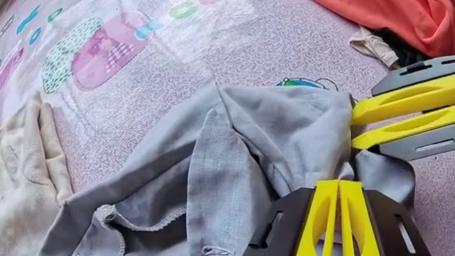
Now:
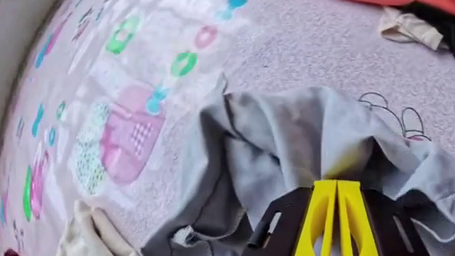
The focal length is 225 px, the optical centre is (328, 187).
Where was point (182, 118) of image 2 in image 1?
[162, 49]
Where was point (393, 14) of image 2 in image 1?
[365, 32]
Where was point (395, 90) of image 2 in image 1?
[346, 84]
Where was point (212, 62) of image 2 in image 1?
[207, 17]
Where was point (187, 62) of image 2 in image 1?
[187, 10]
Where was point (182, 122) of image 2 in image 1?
[161, 52]
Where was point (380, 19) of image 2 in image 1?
[353, 33]
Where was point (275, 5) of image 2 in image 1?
out of view
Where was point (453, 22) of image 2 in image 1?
[410, 51]
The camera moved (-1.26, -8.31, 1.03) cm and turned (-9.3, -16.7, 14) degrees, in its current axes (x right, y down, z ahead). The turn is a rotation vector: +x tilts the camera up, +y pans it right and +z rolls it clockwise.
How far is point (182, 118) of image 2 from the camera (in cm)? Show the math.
Match in image 1: (162, 49)
Lens distortion: too large to triangulate
Estimated depth: about 23.5 cm
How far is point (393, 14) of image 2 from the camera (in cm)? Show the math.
Match in image 1: (365, 32)
Lens distortion: too large to triangulate
Estimated depth: about 22.8 cm
